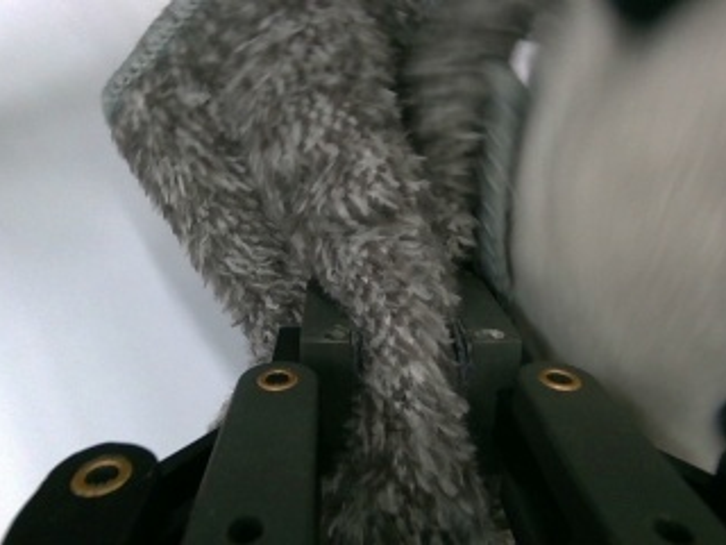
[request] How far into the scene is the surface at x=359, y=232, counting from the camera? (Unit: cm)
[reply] 8.3 centimetres.
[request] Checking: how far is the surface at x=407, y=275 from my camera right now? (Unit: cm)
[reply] 8.0 centimetres.
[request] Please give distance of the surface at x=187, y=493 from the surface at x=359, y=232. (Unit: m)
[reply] 0.046 metres.
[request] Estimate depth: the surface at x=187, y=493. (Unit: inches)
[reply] 2.5 inches.
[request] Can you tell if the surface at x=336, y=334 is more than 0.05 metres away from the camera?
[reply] Yes.
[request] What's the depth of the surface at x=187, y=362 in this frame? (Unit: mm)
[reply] 150 millimetres.
